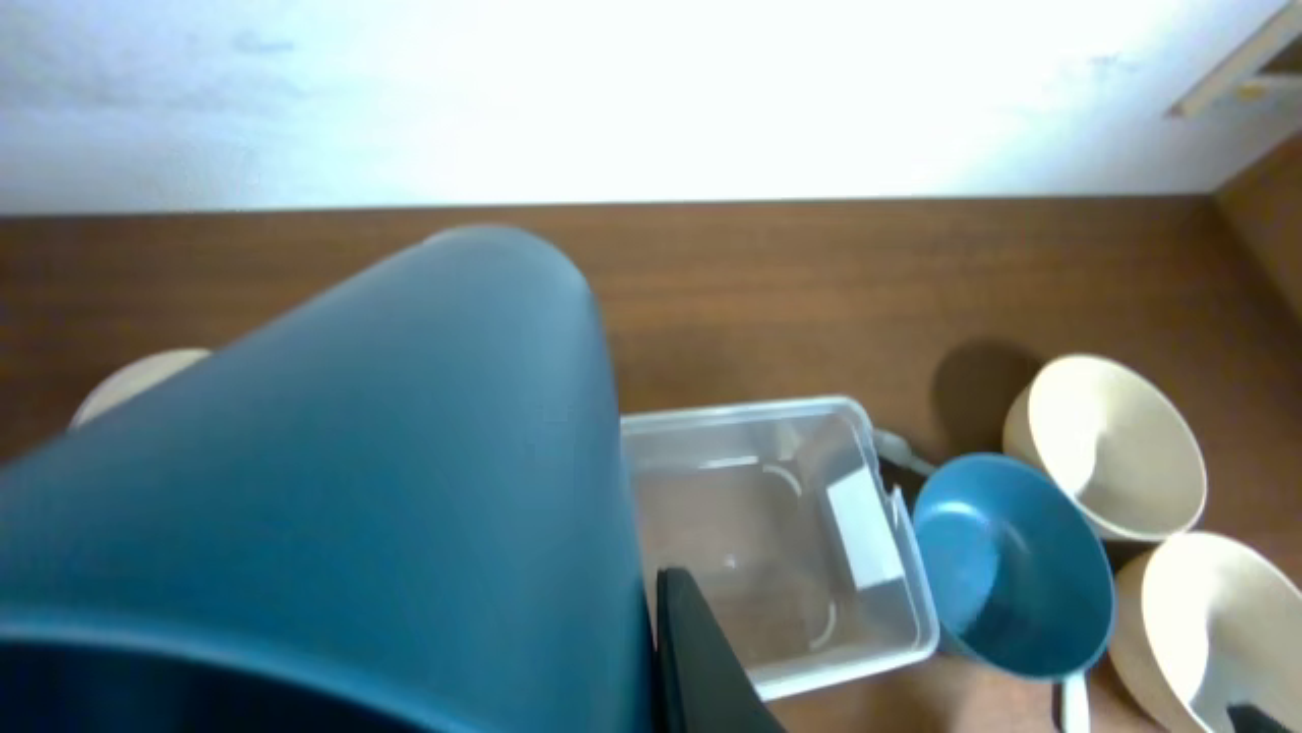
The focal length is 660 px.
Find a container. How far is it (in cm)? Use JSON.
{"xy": [770, 512], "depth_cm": 54.7}
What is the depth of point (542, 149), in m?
0.583
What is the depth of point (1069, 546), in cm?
53.2
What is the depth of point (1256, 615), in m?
0.553
